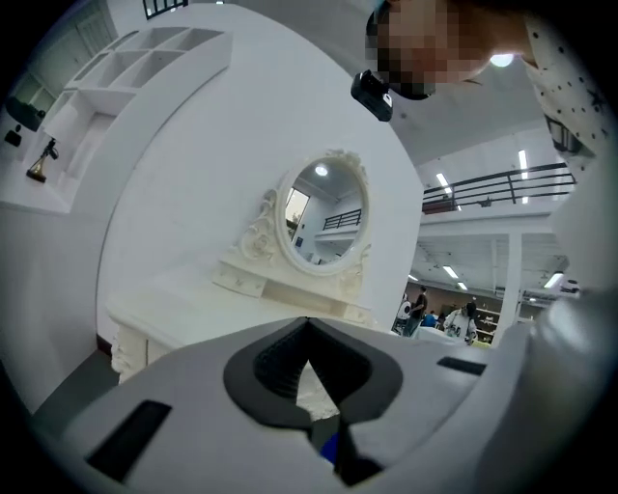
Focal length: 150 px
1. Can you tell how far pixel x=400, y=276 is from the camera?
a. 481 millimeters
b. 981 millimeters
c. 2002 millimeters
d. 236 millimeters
b
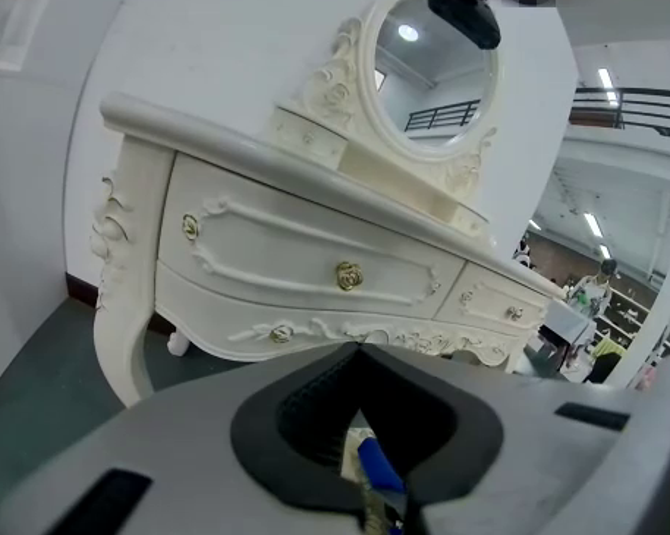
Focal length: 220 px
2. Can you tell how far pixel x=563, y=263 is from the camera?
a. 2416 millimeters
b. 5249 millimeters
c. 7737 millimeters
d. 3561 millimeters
d
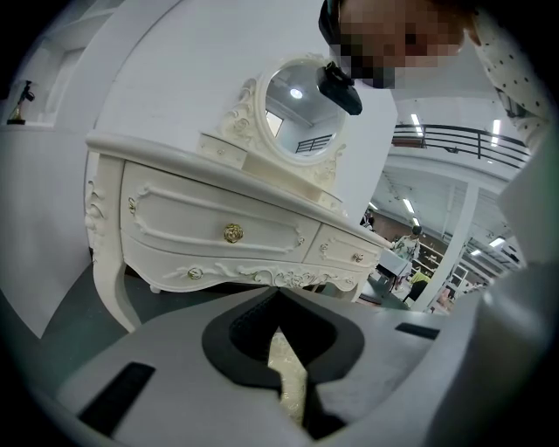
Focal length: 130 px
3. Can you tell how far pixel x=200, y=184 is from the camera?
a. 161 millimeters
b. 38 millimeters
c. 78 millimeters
a
